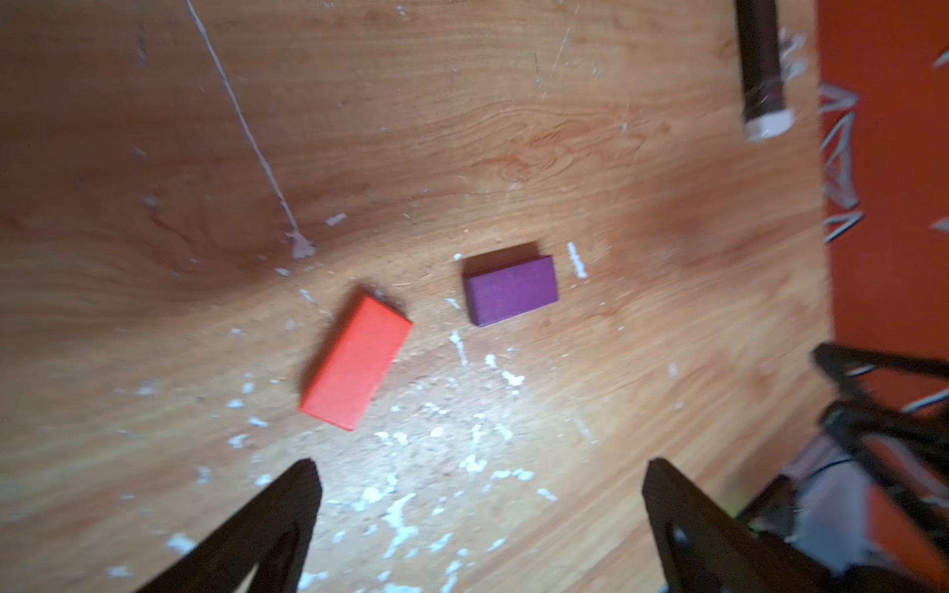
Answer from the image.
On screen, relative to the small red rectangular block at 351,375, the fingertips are lower.
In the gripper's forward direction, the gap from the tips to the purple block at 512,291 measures 11 cm.
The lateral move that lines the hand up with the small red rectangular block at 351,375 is 6 cm to the left.
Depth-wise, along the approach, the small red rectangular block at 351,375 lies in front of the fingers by 7 cm.
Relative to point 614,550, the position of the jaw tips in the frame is higher.
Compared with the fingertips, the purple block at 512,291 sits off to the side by 2 cm to the right.
